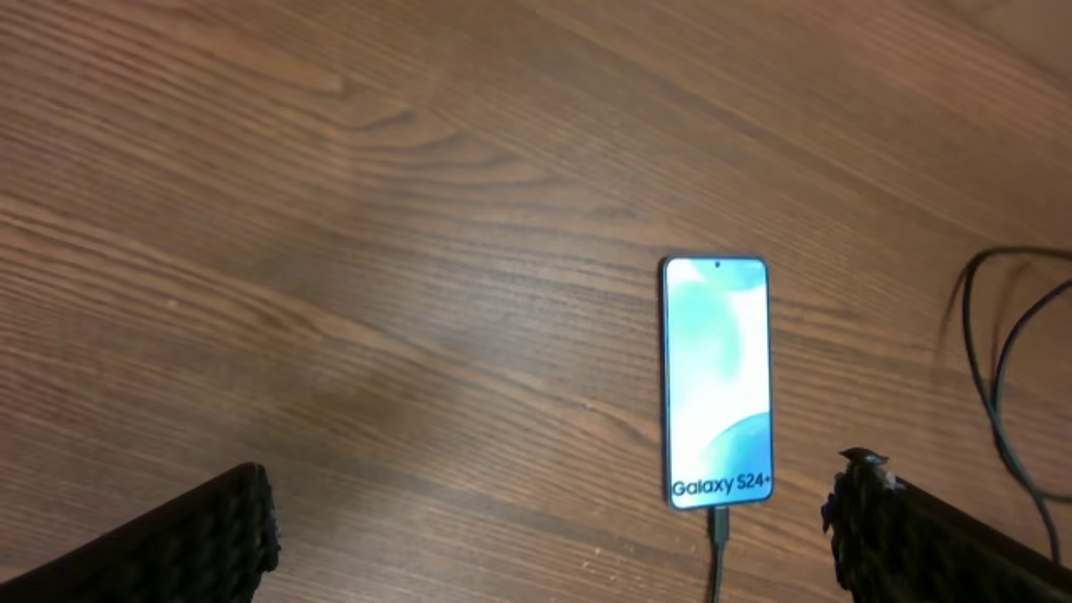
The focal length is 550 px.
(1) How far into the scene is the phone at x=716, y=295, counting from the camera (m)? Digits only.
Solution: 0.346
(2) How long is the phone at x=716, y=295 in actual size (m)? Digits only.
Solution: 0.157
